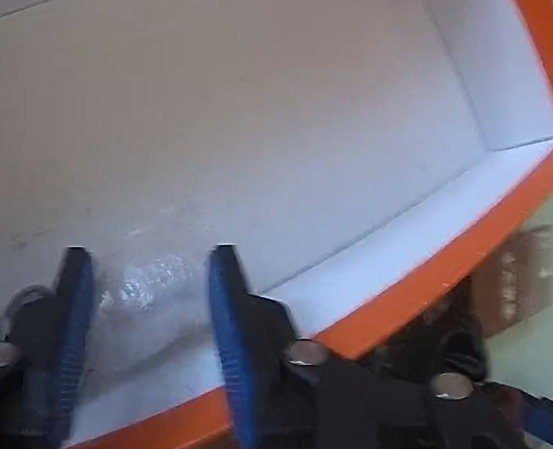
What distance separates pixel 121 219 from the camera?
0.519 ft

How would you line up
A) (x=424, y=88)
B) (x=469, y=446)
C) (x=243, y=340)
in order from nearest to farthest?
(x=469, y=446)
(x=243, y=340)
(x=424, y=88)

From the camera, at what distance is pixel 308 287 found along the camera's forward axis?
0.560 ft

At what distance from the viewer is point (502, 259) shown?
8.93 inches

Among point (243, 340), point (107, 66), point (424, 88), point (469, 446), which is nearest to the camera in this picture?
point (469, 446)

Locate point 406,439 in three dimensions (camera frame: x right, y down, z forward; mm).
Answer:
(24, 36, 76)

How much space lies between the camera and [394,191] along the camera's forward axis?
20.4 centimetres

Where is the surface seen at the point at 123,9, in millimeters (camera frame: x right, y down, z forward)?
(-53, -76, 157)

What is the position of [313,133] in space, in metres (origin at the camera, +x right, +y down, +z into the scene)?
(0.015, -0.035, 0.189)

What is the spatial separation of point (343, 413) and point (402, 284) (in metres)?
0.080

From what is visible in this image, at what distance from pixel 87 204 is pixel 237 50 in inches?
3.13

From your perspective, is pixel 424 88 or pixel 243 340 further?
pixel 424 88

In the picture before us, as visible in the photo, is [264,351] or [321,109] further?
[321,109]

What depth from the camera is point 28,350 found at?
8.0 centimetres

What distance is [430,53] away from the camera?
21.8cm

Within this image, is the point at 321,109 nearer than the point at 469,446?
No

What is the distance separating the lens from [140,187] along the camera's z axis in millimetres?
161

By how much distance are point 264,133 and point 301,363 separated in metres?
0.112

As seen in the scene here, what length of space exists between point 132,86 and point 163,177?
0.033 m

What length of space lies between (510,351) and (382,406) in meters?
0.193

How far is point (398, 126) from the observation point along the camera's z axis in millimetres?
207

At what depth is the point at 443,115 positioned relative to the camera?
21.9cm

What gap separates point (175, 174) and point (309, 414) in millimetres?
108
